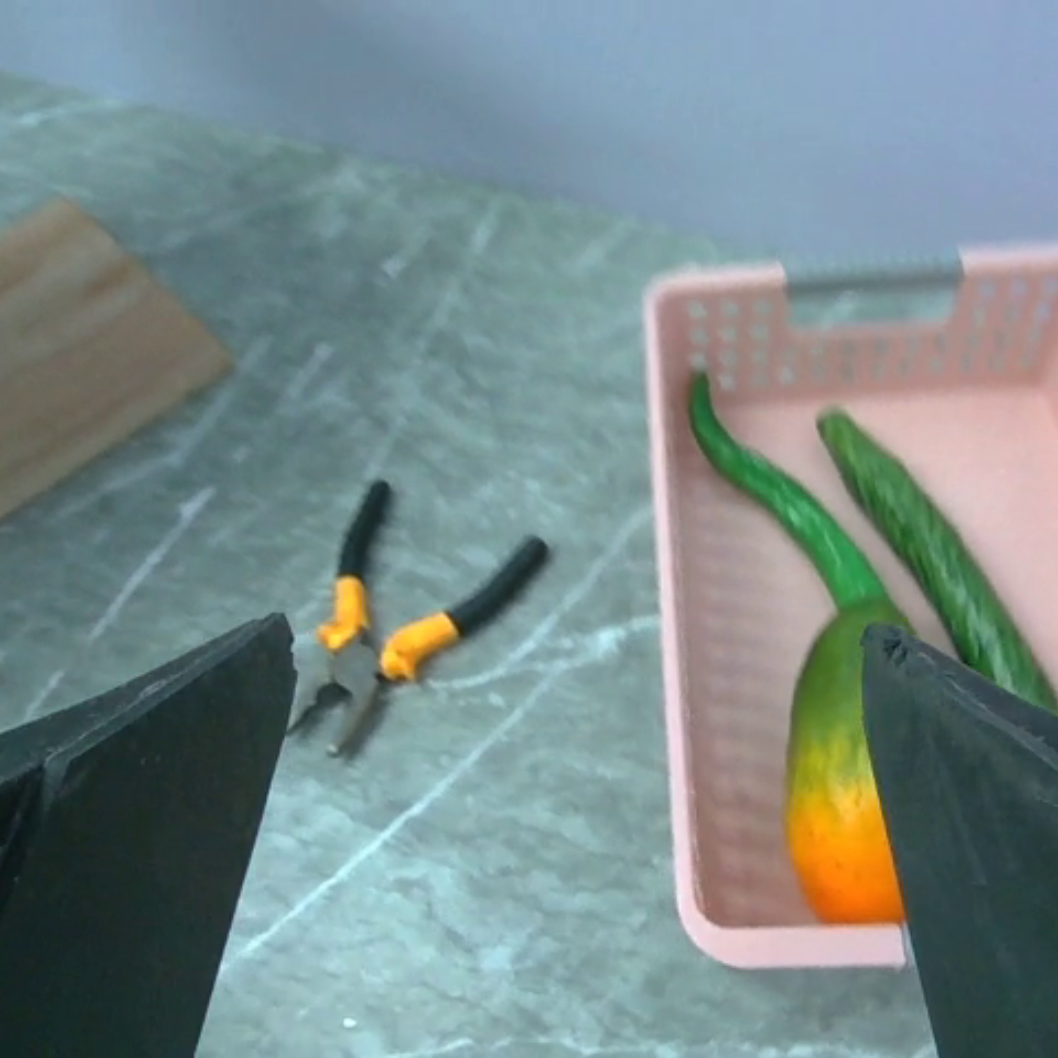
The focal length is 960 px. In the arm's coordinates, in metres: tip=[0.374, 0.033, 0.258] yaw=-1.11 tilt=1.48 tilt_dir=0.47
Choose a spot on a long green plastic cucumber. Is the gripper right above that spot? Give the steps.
Long green plastic cucumber: at (924, 541)
Going straight down, the gripper lands at: (654, 962)
Gap right in the image ≈ 0.123 m
Gap up in the image ≈ 0.161 m
Image right, in the arm's axes = (cos(yaw), sin(yaw)) = (cos(-1.11), sin(-1.11)) = (0.445, -0.896)
Image up, in the arm's axes = (-sin(yaw), cos(yaw)) = (0.896, 0.445)
Move = gap right * image right + gap up * image up = 0.123 * (0.445, -0.896) + 0.161 * (0.896, 0.445) = (0.199, -0.039) m
Goal = tip + move = (0.374, 0.033) + (0.199, -0.039) = (0.573, -0.006) m
Distance to move = sqrt(0.199^2 + (-0.039)^2) = 0.203 m
Lined up (within 0.02 m)? 0.203 >= 0.02, so no
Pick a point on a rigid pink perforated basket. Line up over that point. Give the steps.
Rigid pink perforated basket: at (1008, 386)
Going straight down, the gripper lands at: (654, 962)
Gap right in the image ≈ 0.188 m
Gap up in the image ≈ 0.266 m
Image right, in the arm's axes = (cos(yaw), sin(yaw)) = (cos(-1.11), sin(-1.11)) = (0.445, -0.896)
Image up, in the arm's axes = (-sin(yaw), cos(yaw)) = (0.896, 0.445)
Move = gap right * image right + gap up * image up = 0.188 * (0.445, -0.896) + 0.266 * (0.896, 0.445) = (0.322, -0.050) m
Goal = tip + move = (0.374, 0.033) + (0.322, -0.050) = (0.696, -0.017) m
Distance to move = sqrt(0.322^2 + (-0.050)^2) = 0.326 m
Lined up before the move (within 0.02 m)? 0.326 >= 0.02, so no
